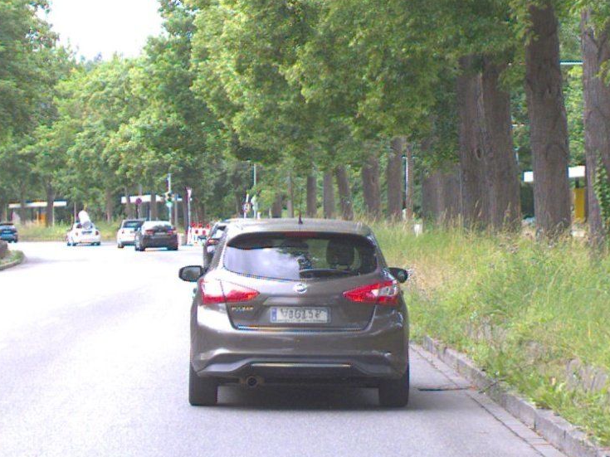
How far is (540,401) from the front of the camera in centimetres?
2190

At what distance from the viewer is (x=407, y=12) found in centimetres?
4459

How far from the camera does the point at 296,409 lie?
72.8ft

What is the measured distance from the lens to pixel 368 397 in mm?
23827

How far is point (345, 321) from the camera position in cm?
2168

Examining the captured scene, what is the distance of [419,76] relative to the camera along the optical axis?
173ft

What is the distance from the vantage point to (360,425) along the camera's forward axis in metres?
20.9

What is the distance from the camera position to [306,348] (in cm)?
2159

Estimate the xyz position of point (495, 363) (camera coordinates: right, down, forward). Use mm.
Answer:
(1777, 1256, 26524)

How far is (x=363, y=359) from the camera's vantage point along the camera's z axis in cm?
2162
